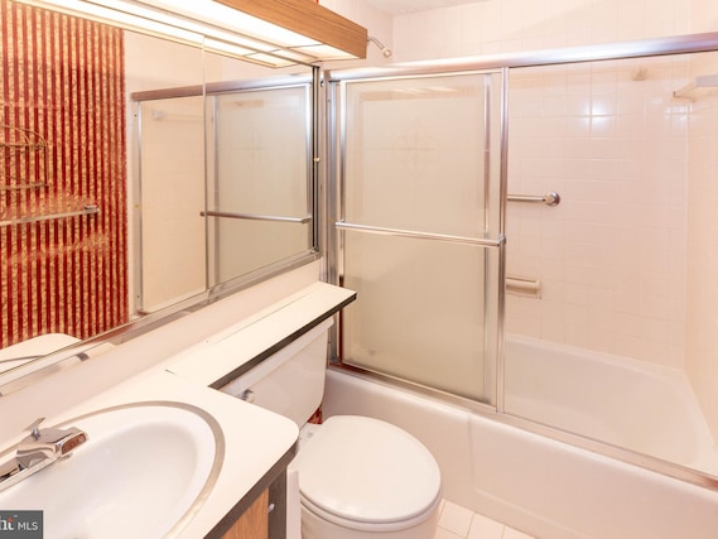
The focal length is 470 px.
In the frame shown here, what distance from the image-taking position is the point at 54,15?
3.31 ft

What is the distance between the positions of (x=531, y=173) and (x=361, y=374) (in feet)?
4.80

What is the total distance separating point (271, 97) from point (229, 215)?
52 cm

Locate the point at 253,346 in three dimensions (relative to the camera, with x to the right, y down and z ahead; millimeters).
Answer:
(-312, 226, 1372)

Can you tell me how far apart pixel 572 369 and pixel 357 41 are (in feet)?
6.44

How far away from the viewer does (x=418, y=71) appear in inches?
70.0

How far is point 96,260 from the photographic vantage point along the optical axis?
113 cm

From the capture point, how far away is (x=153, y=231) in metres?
1.29

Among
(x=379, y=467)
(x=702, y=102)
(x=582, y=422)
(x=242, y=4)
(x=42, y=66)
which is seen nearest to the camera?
(x=42, y=66)

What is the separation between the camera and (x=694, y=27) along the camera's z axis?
202 centimetres

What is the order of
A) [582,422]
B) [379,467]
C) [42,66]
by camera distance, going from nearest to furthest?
[42,66] < [379,467] < [582,422]

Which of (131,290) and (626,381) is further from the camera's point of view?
(626,381)

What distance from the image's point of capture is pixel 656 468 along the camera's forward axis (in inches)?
59.8

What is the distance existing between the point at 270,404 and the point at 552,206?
6.21 ft

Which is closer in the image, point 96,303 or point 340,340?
point 96,303

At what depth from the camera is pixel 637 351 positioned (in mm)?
2393

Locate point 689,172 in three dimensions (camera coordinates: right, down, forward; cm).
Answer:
(153, -45, 216)

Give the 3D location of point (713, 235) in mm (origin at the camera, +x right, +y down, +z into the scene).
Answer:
(1307, -126, 1715)

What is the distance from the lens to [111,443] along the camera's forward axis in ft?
3.07

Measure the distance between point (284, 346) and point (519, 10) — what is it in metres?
2.20

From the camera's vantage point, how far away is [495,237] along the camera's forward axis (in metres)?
1.75

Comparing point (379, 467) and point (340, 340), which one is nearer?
point (379, 467)

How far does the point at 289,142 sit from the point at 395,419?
4.10 feet
